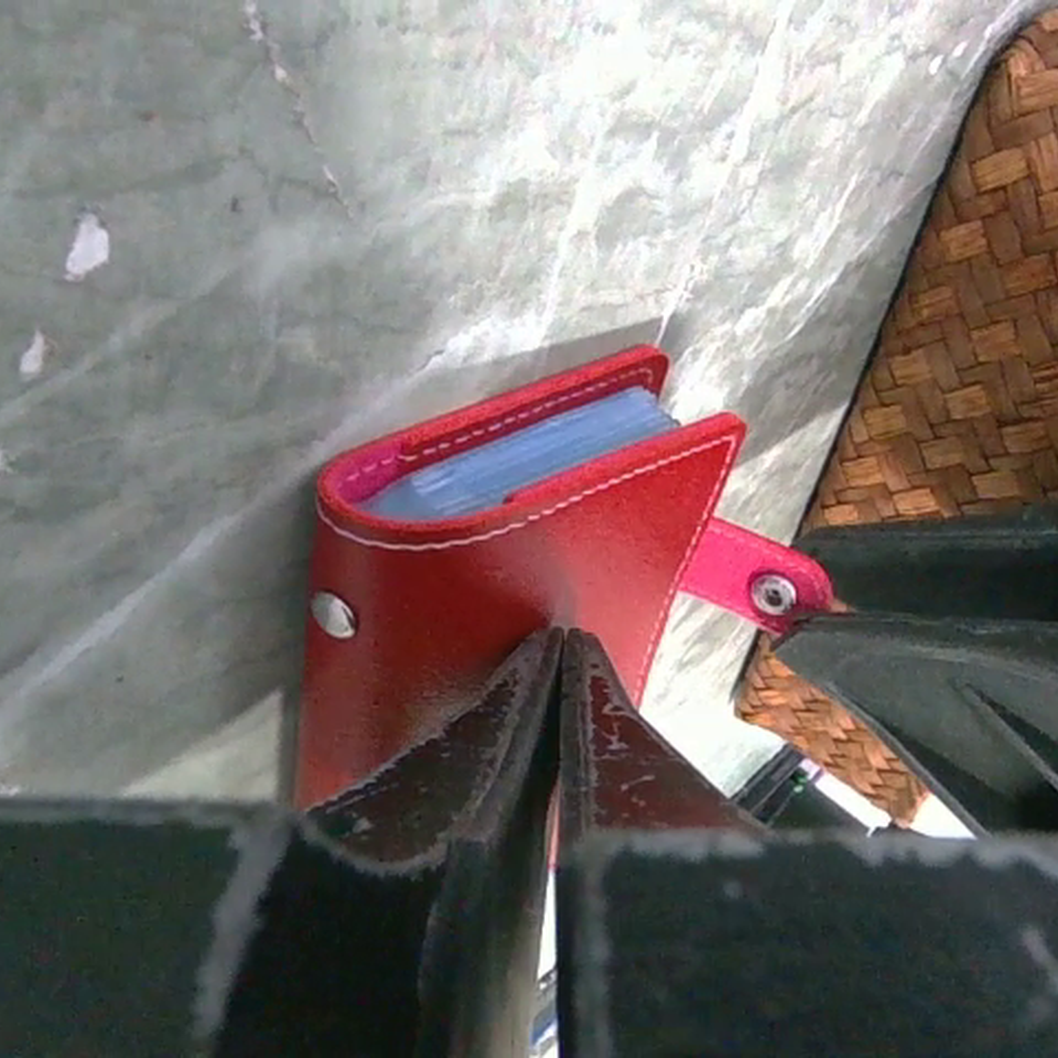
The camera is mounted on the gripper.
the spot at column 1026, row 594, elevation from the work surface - 0.070m
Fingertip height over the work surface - 0.021m
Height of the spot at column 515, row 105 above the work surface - 0.000m
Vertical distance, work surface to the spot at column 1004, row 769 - 0.087m
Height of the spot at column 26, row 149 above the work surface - 0.000m
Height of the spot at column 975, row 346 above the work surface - 0.026m
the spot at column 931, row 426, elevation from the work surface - 0.025m
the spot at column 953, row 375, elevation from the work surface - 0.024m
